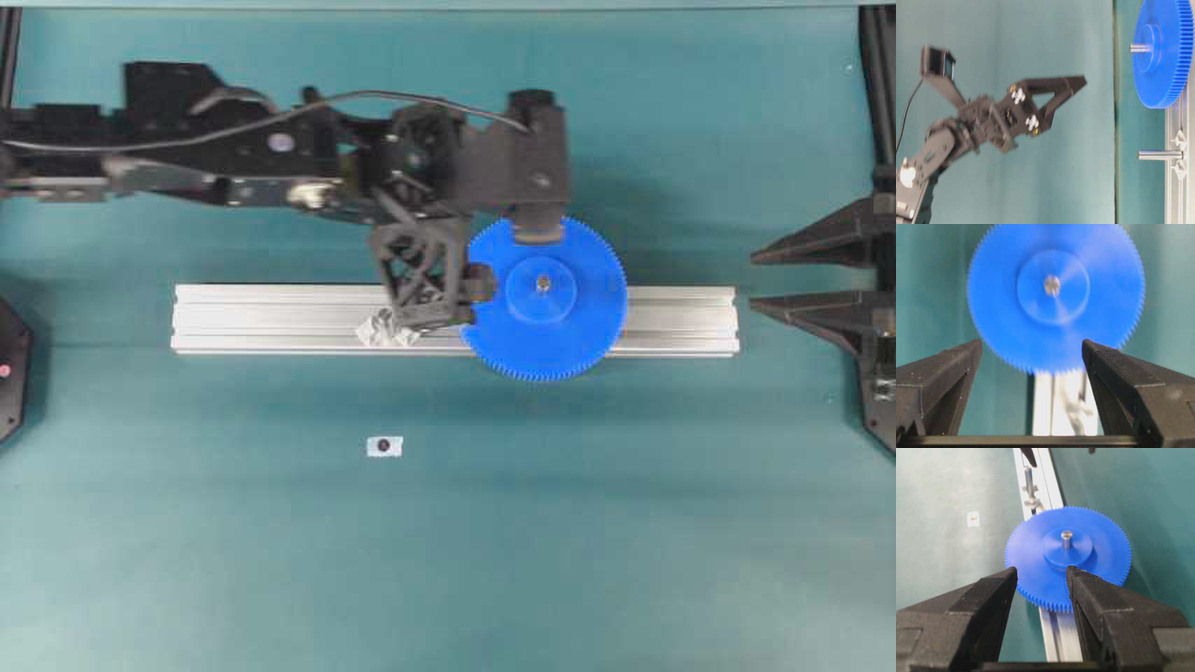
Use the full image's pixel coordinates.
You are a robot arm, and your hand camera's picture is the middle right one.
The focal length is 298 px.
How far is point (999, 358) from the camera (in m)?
0.311
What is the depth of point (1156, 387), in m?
0.096
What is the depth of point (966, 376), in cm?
14.2
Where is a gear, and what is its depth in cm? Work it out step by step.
Location: (1055, 326)
Edges: (968, 298), (1143, 298)
Size in the image = 1143 − 968 = 175 px
Actual size ≈ 15.2 cm
Depth = focal length × actual size ÷ size in the image = 298 × 15.2 ÷ 175 = 25.9 cm
